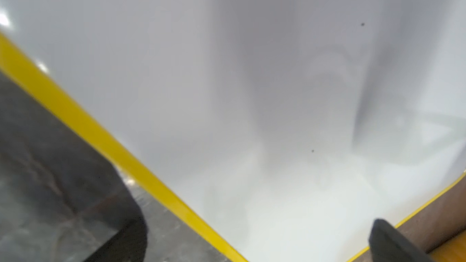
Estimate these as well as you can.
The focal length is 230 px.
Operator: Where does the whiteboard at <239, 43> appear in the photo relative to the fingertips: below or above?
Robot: Above.
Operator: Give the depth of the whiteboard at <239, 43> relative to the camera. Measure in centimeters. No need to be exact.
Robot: Roughly 7 cm.
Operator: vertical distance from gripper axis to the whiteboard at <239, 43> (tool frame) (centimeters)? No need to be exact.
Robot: Up 7 cm.
